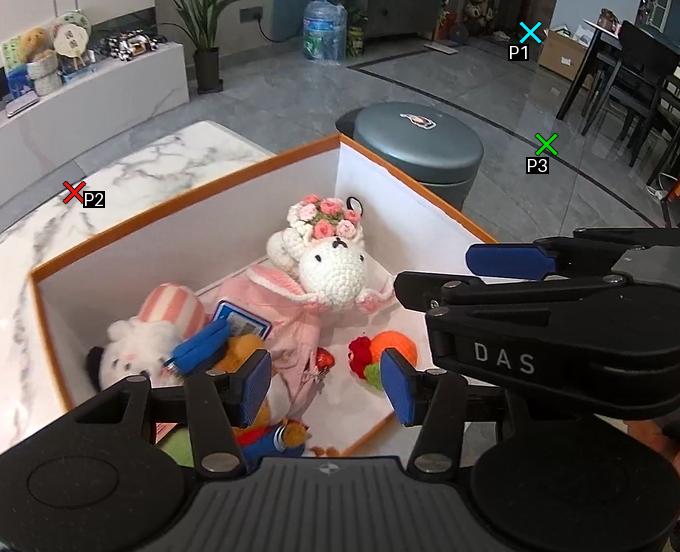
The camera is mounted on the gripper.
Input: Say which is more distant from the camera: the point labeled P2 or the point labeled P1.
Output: the point labeled P1
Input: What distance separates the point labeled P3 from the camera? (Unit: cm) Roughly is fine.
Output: 158 cm
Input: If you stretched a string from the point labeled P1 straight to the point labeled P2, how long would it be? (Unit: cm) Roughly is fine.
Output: 618 cm
